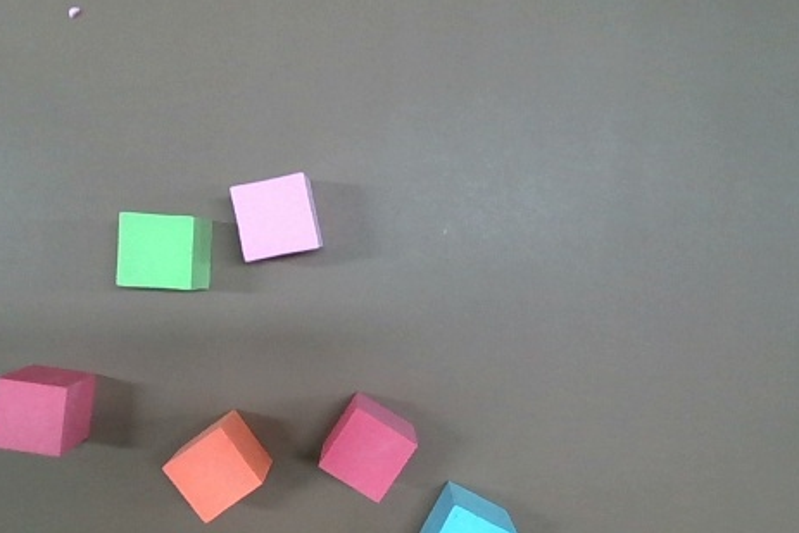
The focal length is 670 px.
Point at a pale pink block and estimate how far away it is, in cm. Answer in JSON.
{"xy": [275, 209], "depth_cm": 51.5}
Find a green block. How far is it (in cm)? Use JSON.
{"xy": [164, 252], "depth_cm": 52.0}
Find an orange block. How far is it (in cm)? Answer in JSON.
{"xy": [221, 464], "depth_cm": 54.3}
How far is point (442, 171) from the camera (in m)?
0.576
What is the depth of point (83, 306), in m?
0.593
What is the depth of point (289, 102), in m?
0.572
